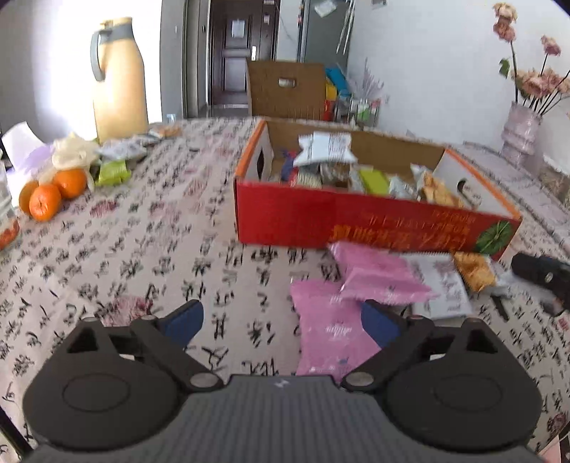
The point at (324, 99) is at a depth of 115 cm.
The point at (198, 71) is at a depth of 334 cm.
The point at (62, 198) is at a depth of 29 cm.
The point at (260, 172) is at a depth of 32 cm.
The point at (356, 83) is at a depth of 232 cm.
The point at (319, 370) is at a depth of 16 cm.
